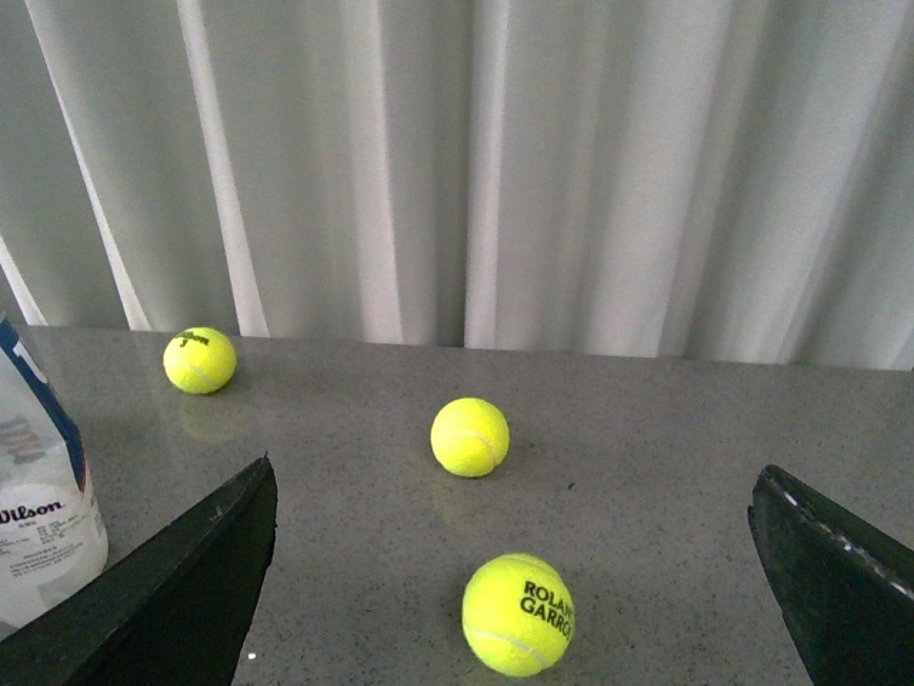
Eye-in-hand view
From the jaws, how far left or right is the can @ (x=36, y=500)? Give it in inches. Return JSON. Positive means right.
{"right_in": -9.8}

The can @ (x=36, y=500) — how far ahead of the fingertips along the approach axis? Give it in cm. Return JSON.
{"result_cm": 15.9}

